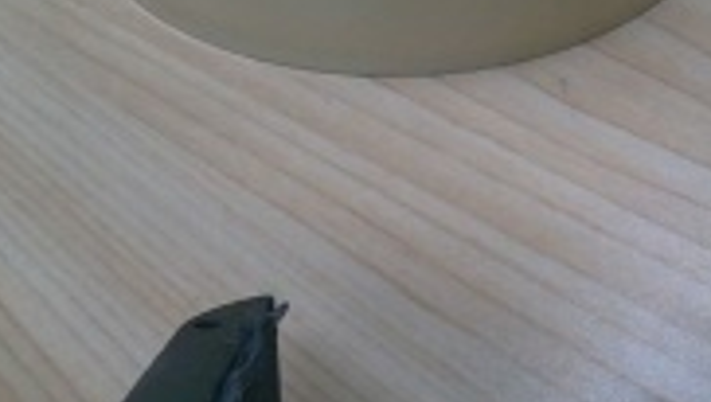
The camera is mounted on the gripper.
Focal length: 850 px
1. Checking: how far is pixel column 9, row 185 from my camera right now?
approximately 13.9 cm
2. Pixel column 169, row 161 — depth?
approximately 13.9 cm
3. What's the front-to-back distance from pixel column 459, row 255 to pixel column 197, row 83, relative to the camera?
approximately 2.5 cm
